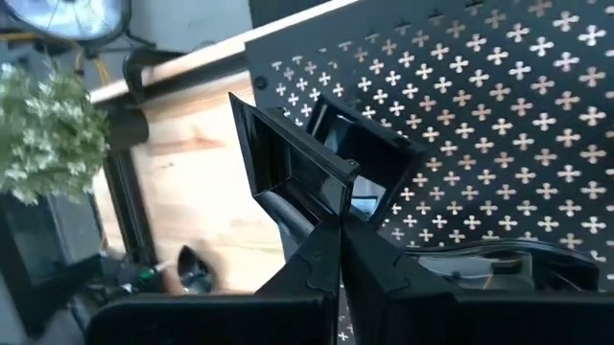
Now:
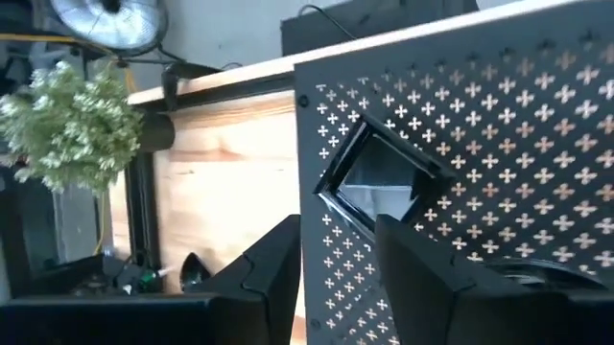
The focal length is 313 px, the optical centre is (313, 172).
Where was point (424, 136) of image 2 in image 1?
[392, 110]
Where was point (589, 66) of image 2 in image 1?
[567, 13]
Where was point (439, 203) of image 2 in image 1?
[415, 181]
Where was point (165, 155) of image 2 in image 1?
[143, 150]
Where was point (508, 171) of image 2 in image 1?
[485, 139]
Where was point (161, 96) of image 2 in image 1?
[126, 89]
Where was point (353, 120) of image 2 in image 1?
[315, 99]
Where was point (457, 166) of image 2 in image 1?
[430, 139]
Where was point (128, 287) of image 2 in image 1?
[128, 286]
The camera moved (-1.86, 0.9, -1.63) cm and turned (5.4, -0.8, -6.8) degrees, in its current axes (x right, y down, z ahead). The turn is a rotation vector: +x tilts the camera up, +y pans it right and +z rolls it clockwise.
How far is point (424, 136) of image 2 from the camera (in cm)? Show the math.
Match in image 1: (392, 110)
Lens distortion: small
Without the rotation = (392, 110) rotated by (-5.4, 0.8, 6.8) degrees = (401, 150)
Disparity in x = 401 - 424 = -23 px
Pixels from centre = 401 - 313 = 88 px
Depth = (focal length * move right - pixels from centre * move ahead) / disparity = (313 * (-1.86) - 88 * (-1.63)) / (-23) = (-582.18 - (-143.44)) / (-23) = -438.74 / (-23) = 19.1 cm
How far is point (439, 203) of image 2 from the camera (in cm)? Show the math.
Match in image 1: (415, 181)
Lens distortion: small
Without the rotation = (415, 181) rotated by (-5.4, 0.8, 6.8) degrees = (417, 223)
Disparity in x = 417 - 439 = -22 px
Pixels from centre = 417 - 313 = 104 px
Depth = (focal length * move right - pixels from centre * move ahead) / disparity = (313 * (-1.86) - 104 * (-1.63)) / (-22) = (-582.18 - (-169.52)) / (-22) = -412.66 / (-22) = 18.8 cm
